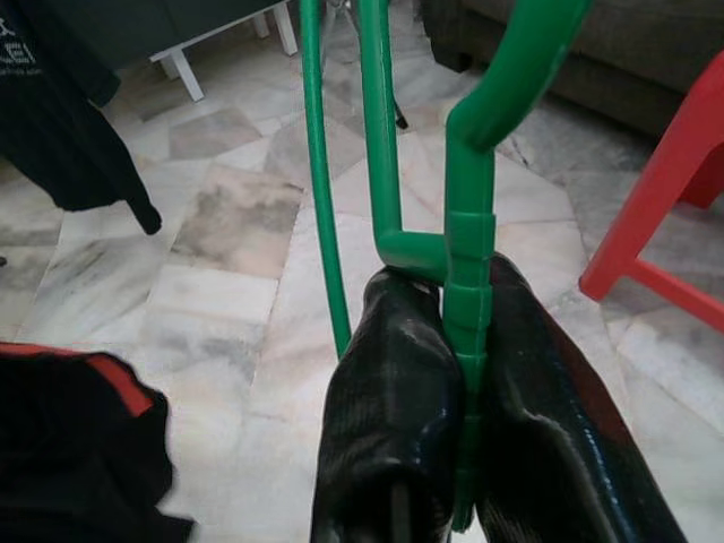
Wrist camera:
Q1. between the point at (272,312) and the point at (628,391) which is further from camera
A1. point at (272,312)

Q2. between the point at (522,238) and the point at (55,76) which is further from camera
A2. point at (522,238)

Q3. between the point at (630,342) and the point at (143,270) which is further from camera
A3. point at (143,270)

